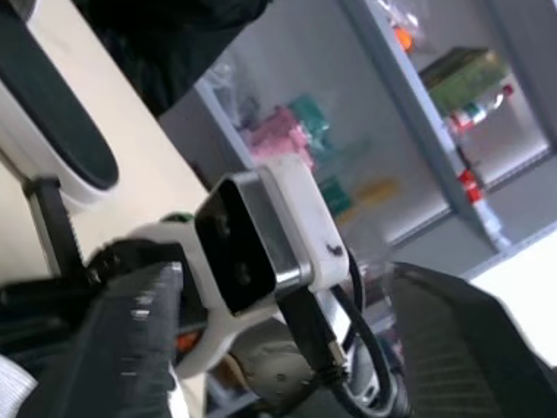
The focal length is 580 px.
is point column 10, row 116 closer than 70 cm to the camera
yes
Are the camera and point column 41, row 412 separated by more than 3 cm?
yes
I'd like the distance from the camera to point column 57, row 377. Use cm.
6.3 cm
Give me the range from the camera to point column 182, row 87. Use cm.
91.4 cm
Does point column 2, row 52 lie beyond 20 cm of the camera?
yes
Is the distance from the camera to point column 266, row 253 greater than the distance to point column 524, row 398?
yes
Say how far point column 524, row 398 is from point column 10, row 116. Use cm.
29.6 cm
